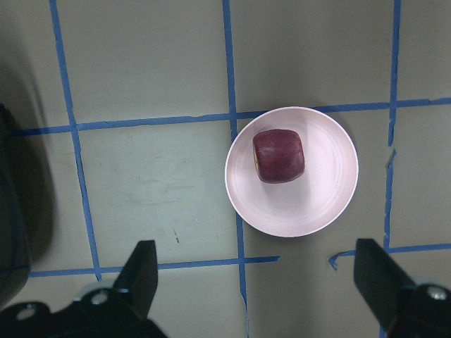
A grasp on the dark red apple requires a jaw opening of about 6.5 cm.
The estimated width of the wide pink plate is 19.6 cm.
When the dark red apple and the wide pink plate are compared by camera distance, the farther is the wide pink plate.
